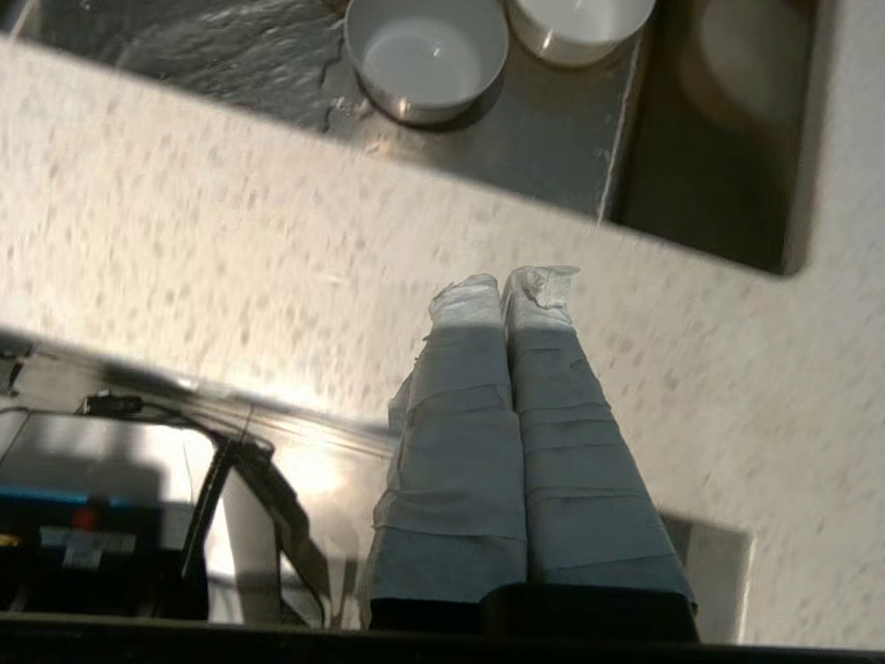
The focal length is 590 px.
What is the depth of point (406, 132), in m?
0.46
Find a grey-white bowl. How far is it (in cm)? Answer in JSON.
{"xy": [425, 55], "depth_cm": 47.0}
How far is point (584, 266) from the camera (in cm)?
22.1
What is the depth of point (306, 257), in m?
0.21
